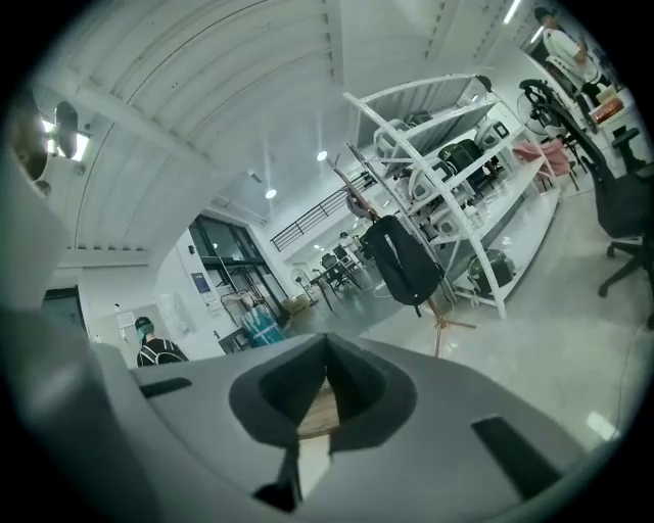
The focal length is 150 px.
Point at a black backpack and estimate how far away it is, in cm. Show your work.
Location: (401, 263)
Opposite edges: (382, 276), (423, 245)
Apparent size = sqrt((423 - 382)^2 + (276 - 245)^2) = 51 px
Actual size ≈ 31.0 cm
Distance from the camera = focal length * actual size / apparent size = 150 * 31.0 / 51 = 91.2 cm
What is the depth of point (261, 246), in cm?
641.2
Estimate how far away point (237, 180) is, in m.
4.326
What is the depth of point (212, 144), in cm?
124.6
